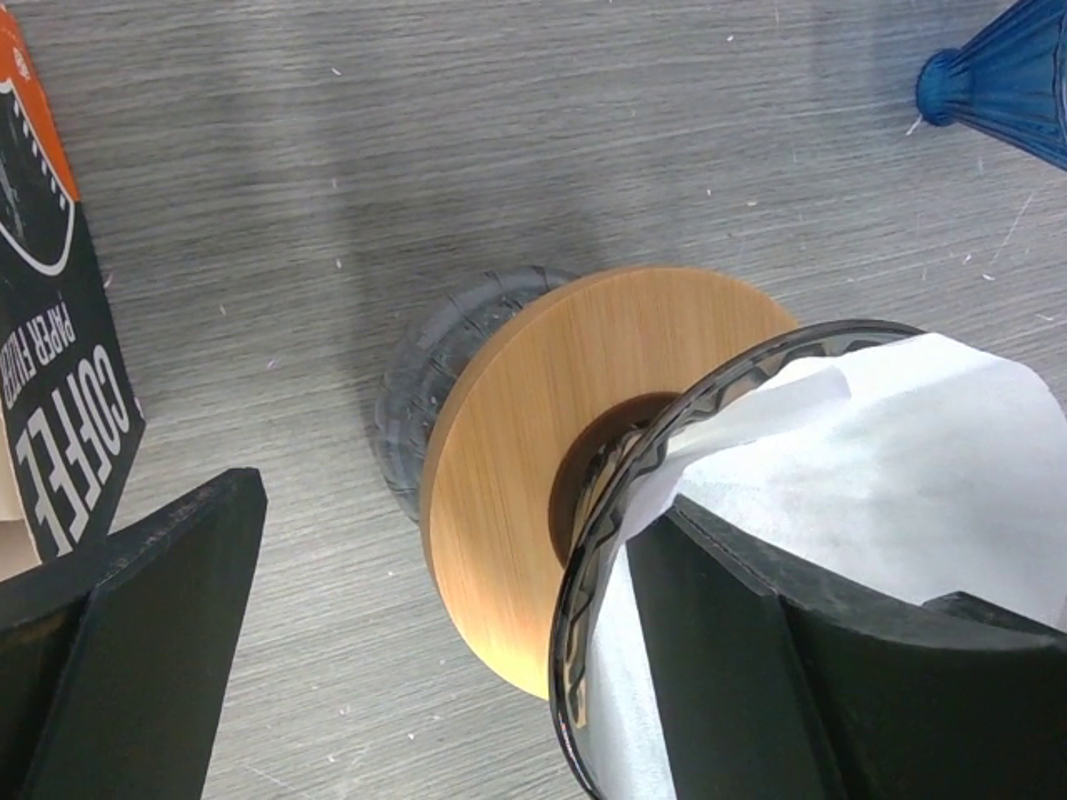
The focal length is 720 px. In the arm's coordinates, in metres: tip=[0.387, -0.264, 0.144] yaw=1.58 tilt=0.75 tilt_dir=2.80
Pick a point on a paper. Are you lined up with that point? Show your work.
Paper: at (889, 462)
Where the gripper would land if it went straight down: (339, 396)
Offset right in the image: about 0.088 m
Offset up in the image: about 0.006 m, after correcting for the viewing angle (in raw pixels, the point is below the landing spot)
Image right, in the arm's axes = (cos(yaw), sin(yaw)) = (cos(1.58), sin(1.58)) = (-0.009, 1.000)
Image up, in the arm's axes = (-sin(yaw), cos(yaw)) = (-1.000, -0.009)
Move = offset right * image right + offset up * image up = 0.088 * (-0.009, 1.000) + 0.006 * (-1.000, -0.009) = (-0.007, 0.088) m
Goal = tip + move = (0.387, -0.264) + (-0.007, 0.088) = (0.380, -0.176) m
Distance to move = sqrt((-0.007)^2 + 0.088^2) = 0.088 m
Lined up (within 0.02 m)? 0.088 >= 0.02, so no
